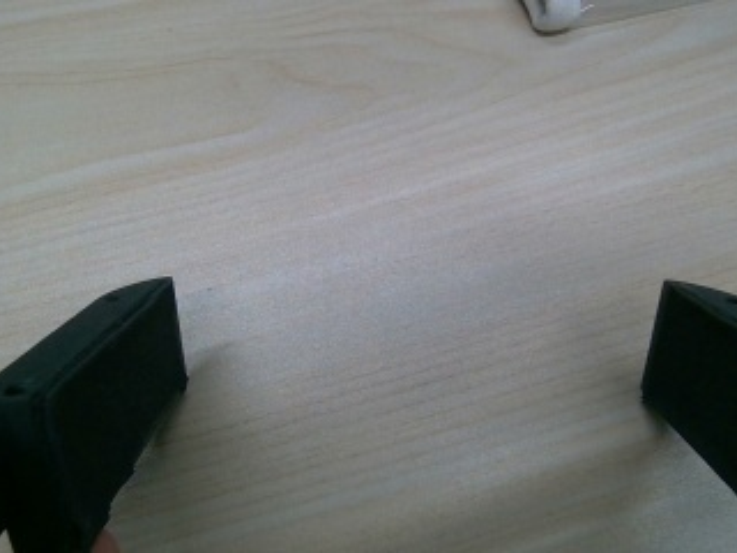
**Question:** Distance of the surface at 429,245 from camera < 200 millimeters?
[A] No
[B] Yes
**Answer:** B

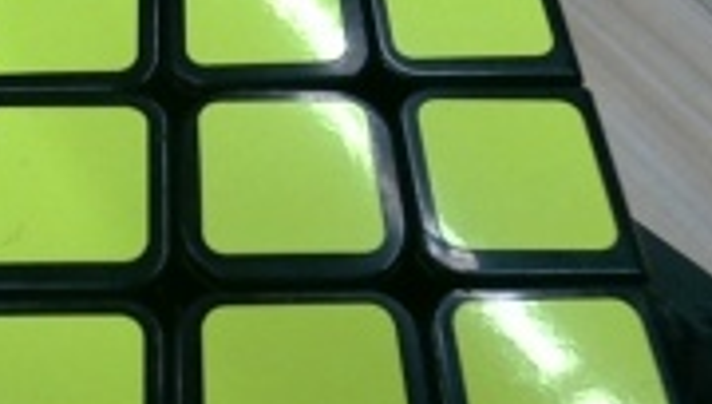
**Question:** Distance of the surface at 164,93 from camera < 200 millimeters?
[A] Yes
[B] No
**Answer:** A

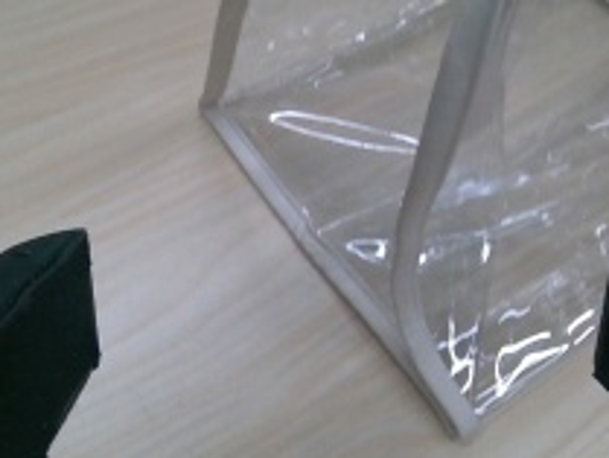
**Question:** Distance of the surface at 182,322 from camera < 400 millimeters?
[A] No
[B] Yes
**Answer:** B

